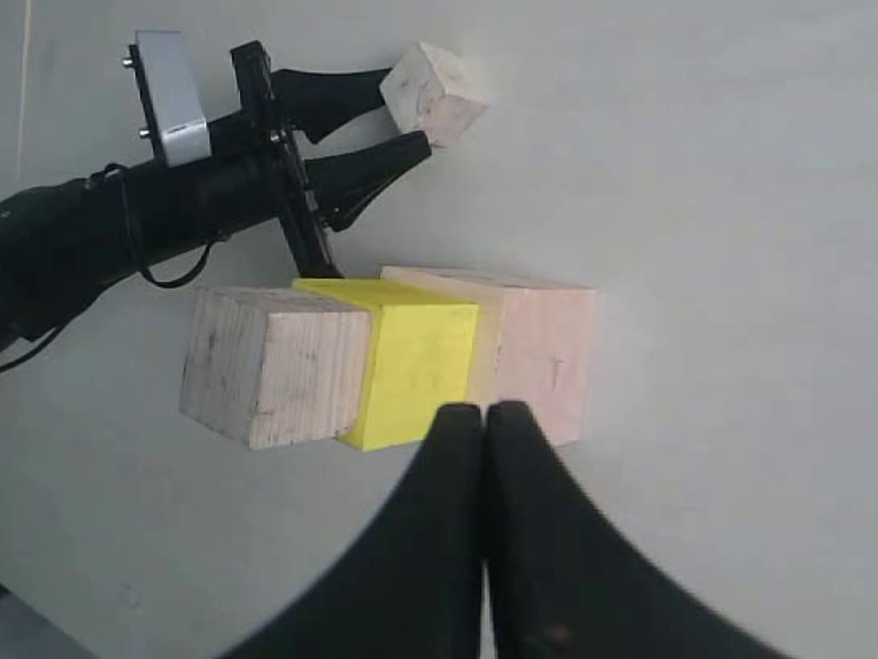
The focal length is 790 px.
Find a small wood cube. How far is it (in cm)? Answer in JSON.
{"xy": [274, 369], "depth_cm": 29.7}
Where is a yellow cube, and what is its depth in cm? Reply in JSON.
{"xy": [421, 344], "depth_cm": 35.0}
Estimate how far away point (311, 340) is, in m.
0.31
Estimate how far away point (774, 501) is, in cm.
36.2
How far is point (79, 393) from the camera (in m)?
0.77
